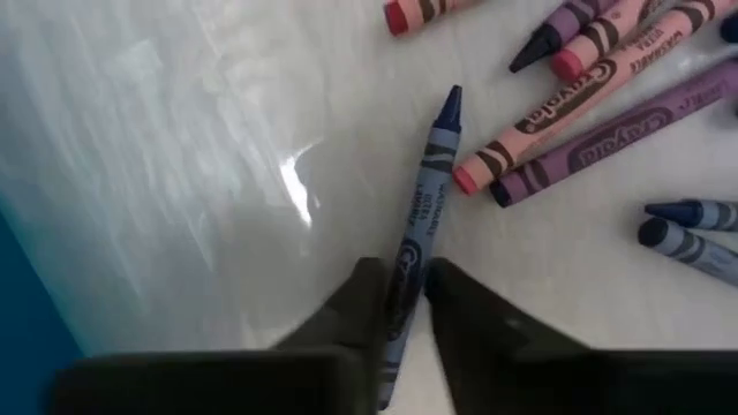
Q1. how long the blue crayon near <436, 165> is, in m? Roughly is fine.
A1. It measures roughly 0.07 meters.

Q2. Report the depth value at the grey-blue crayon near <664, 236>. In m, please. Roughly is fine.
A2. I'd estimate 0.09 meters.

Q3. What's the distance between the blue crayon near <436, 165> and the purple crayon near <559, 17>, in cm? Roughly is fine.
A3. Straight line: 4 centimeters.

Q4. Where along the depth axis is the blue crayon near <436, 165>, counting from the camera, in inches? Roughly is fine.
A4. Maybe 3 inches.

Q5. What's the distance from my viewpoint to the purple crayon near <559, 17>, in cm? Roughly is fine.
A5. About 8 centimeters from the camera.

